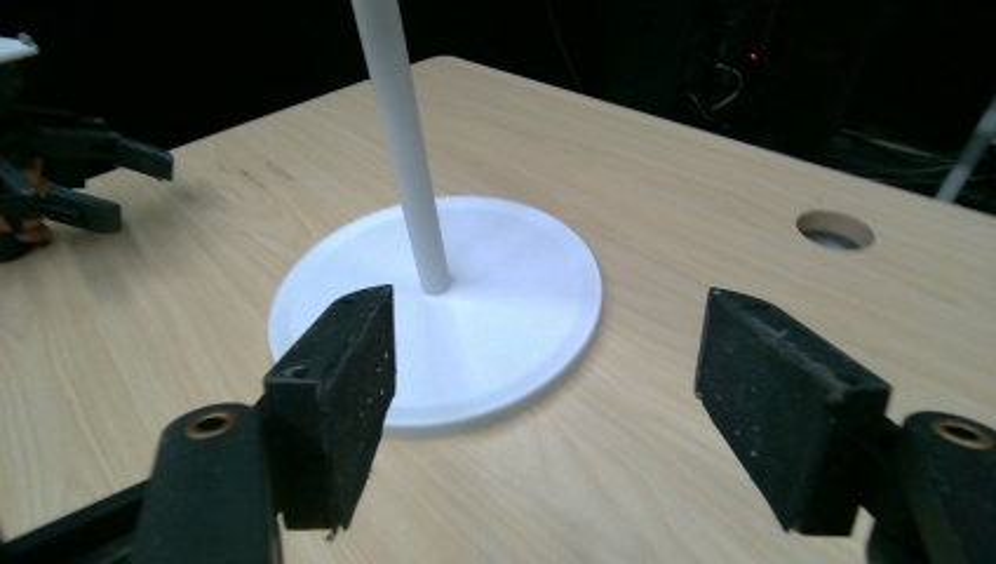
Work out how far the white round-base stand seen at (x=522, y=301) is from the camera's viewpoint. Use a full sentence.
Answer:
In this image, the depth of the white round-base stand seen at (x=522, y=301) is roughly 31 centimeters.
